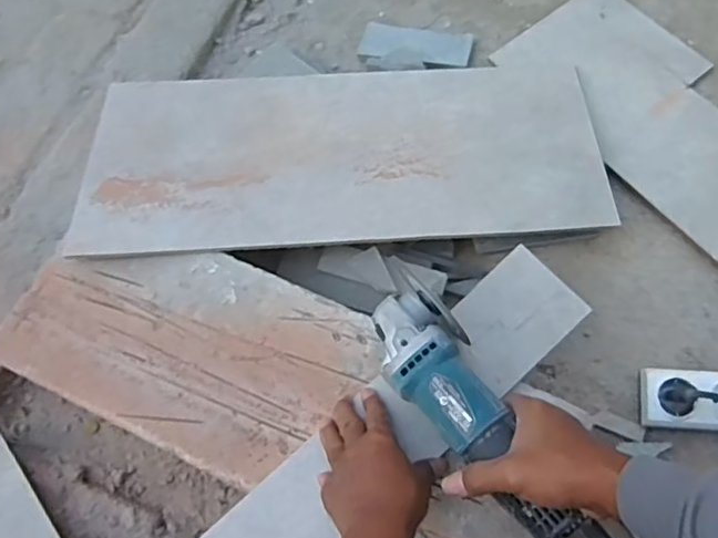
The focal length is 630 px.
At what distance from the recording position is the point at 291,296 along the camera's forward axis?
26.26 inches

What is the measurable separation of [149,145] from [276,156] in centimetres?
14.9

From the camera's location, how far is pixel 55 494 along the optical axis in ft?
2.346

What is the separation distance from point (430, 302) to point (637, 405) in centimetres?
27.5

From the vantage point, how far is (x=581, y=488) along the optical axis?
428 millimetres

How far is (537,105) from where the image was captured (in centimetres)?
77.4

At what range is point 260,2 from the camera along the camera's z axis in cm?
95.9

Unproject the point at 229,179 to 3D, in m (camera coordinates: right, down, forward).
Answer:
(-0.144, -0.103, 0.744)

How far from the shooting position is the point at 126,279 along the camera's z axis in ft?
2.321

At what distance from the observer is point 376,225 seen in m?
0.696

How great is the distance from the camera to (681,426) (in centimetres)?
60.4

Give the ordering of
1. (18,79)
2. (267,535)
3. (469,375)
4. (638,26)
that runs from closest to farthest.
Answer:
(469,375), (267,535), (638,26), (18,79)

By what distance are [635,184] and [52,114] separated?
0.752 m

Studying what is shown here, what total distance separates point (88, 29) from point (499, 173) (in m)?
0.627

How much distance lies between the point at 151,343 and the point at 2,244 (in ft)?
0.925

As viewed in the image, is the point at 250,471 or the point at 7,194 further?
the point at 7,194

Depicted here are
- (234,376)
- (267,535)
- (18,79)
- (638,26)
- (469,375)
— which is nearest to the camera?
(469,375)

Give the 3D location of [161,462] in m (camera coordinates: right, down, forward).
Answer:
(-0.218, 0.218, 0.739)

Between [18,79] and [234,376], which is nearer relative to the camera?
[234,376]

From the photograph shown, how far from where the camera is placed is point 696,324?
67.4 cm

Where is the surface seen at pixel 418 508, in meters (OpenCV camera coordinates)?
(0.047, 0.181, 0.472)

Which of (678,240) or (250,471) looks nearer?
(250,471)

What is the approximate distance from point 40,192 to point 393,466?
1.971ft
